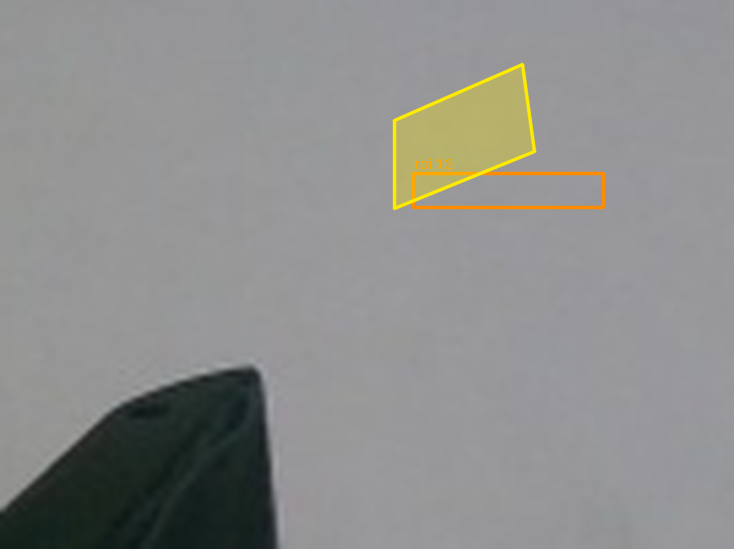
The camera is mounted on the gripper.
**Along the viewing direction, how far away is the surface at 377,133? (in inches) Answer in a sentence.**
From the viewpoint of this photo, the surface at 377,133 is 10.9 inches away.

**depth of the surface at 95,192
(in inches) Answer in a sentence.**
The camera depth at the surface at 95,192 is 9.4 inches.

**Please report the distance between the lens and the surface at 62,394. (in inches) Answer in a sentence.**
The surface at 62,394 sits 7.9 inches from the camera.

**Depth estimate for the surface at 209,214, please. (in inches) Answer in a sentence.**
The surface at 209,214 sits 9.5 inches from the camera.

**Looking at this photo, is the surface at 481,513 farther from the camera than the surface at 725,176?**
no

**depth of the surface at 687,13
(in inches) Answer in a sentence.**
The depth of the surface at 687,13 is 14.5 inches.

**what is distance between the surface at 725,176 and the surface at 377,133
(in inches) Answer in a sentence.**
The vector from the surface at 725,176 to the surface at 377,133 has a length of 3.6 inches.

